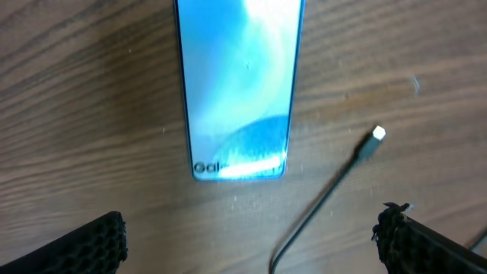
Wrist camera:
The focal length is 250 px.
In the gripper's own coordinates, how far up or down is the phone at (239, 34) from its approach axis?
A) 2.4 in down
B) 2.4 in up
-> B
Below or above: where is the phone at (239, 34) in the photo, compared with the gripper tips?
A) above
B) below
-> A
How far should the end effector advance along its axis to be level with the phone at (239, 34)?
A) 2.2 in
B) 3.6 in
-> B
